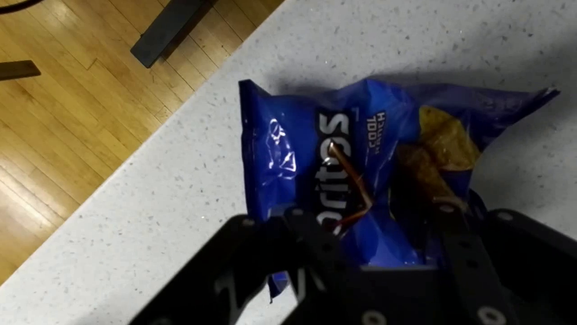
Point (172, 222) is 0.0 cm above the table.
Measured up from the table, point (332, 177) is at 5.8 cm.
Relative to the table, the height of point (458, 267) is 12.0 cm.
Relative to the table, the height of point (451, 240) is 10.8 cm.
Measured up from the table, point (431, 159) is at 5.4 cm.
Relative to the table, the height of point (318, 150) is 5.4 cm.
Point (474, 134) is 4.7 cm above the table.
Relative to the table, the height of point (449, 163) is 5.5 cm.
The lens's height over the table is 19.1 cm.
